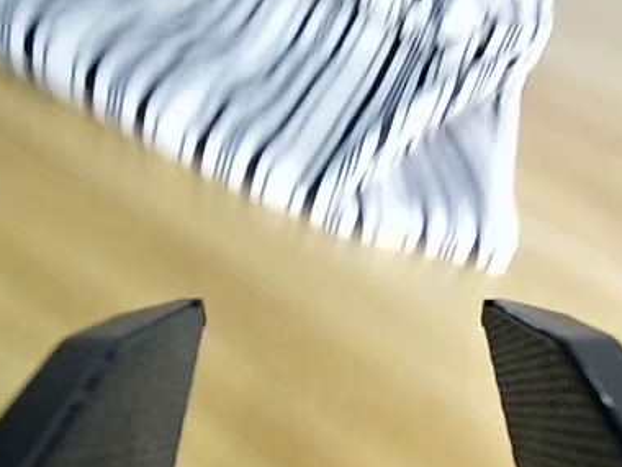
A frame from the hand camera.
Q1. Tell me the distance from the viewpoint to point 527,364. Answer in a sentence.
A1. It's about 82 mm away.

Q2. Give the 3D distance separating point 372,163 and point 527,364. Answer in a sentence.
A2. My estimate is 160 mm.

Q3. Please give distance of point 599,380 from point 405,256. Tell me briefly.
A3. About 157 mm, straight-line.

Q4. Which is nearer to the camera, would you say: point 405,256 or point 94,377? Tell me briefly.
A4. Closer: point 94,377

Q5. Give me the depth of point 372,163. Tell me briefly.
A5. Maybe 232 mm.

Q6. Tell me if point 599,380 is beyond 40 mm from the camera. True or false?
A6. True.

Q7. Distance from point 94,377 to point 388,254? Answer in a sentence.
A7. My estimate is 170 mm.

